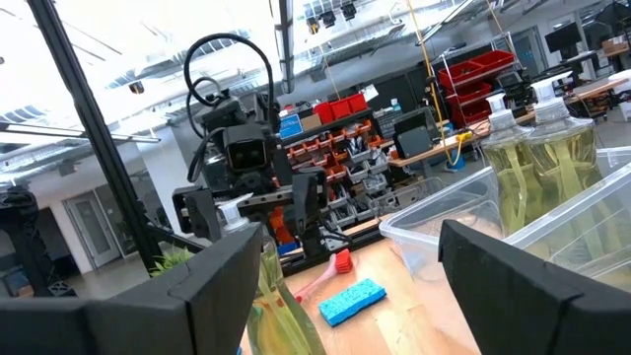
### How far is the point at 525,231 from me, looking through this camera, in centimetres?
Approximately 25cm

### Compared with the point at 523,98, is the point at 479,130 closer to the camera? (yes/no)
Yes

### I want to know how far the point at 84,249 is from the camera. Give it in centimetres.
Approximately 497cm

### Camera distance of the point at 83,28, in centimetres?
Approximately 328cm

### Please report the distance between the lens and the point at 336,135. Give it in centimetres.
Approximately 248cm

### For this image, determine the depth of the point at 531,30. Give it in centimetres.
Approximately 490cm

